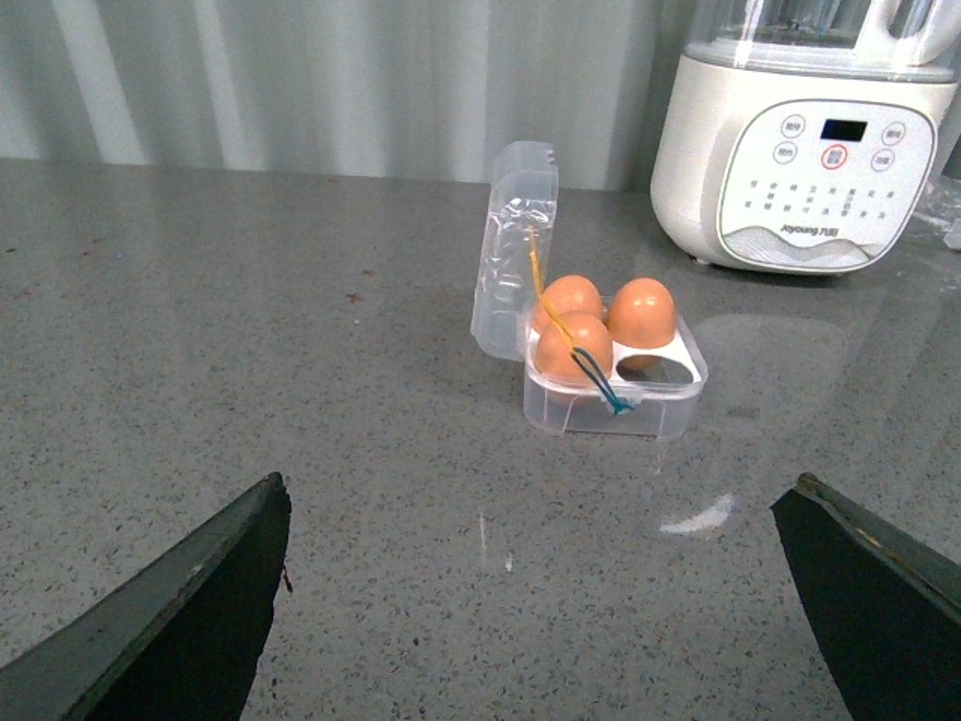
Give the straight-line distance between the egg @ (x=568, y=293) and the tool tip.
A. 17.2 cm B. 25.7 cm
B
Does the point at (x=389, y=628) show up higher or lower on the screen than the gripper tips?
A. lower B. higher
A
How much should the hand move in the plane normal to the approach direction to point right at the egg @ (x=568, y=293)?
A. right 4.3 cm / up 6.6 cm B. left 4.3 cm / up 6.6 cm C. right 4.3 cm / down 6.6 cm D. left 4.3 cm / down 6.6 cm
C
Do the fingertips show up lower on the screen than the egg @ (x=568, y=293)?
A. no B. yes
B
